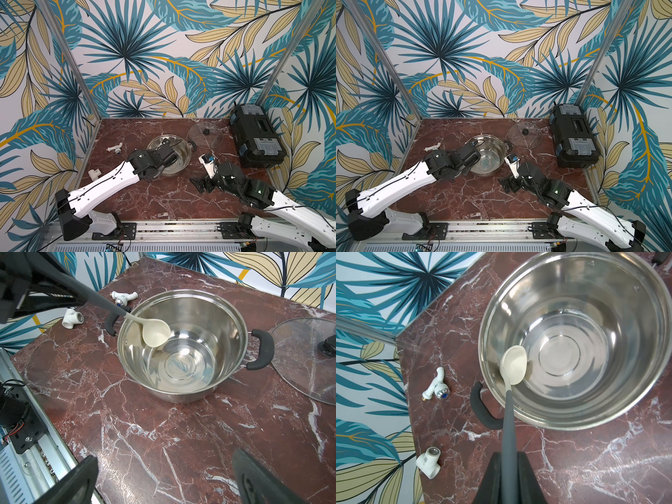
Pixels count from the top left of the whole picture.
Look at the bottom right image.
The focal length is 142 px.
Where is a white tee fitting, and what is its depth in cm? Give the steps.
Location: (428, 462)
Edge pixels: (423, 453), (439, 469)
Size in pixels = √((439 - 423)² + (469 - 453)²) = 23 px
True size ≈ 6.2 cm
Distance = focal length × true size / size in pixels = 142 × 6.2 / 23 = 38.3 cm
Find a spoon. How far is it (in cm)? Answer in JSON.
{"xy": [514, 366], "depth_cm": 29.9}
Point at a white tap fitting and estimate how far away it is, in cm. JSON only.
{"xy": [434, 383], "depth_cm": 41.6}
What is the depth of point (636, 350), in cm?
21.1
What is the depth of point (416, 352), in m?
0.507
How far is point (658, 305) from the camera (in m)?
0.173
